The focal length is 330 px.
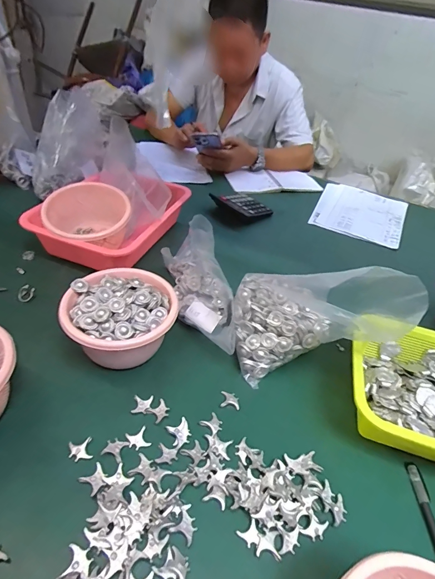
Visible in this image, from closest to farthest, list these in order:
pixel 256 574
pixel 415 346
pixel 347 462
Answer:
pixel 256 574 < pixel 347 462 < pixel 415 346

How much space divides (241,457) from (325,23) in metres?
1.810

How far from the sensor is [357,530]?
1.142ft

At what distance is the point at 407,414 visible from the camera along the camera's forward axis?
0.424 m

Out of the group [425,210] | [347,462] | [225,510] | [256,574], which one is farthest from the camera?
[425,210]

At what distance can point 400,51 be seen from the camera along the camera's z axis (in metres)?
1.514

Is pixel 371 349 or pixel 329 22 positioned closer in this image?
pixel 371 349

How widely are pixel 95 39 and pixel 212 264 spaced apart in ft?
6.044

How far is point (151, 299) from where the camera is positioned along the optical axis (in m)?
0.456

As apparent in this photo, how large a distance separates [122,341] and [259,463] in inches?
8.38

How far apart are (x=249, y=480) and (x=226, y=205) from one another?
0.593m

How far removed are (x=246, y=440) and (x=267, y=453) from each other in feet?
0.092

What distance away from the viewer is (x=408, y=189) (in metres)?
1.396

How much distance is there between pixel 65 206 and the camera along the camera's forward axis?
1.986 ft

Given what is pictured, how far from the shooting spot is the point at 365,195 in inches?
38.38

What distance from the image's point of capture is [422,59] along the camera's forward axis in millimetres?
1520

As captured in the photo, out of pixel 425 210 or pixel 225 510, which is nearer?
pixel 225 510

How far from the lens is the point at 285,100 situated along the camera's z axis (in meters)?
1.065

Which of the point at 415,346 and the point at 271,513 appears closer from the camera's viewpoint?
the point at 271,513

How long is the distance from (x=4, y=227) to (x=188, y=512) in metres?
0.711

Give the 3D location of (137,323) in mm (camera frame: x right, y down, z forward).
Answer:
(-102, 43, 426)

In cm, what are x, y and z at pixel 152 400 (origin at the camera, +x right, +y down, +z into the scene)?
(-8.4, 14.3, 43.5)

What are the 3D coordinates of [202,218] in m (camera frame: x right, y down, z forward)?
(-0.023, -0.110, 0.512)
